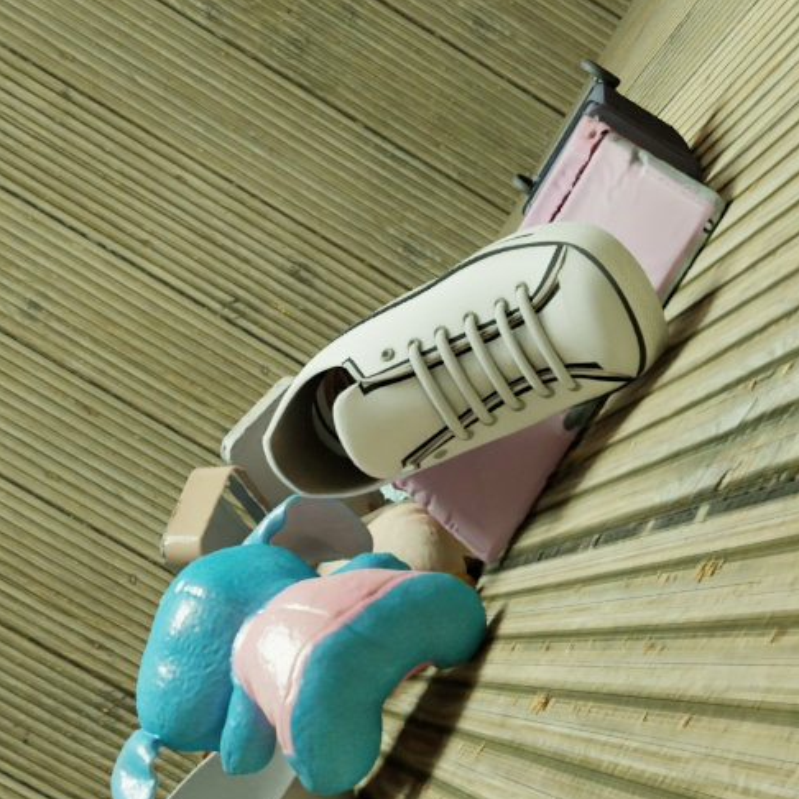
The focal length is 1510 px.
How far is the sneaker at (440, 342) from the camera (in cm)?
74.9
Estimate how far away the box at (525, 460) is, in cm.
84.0
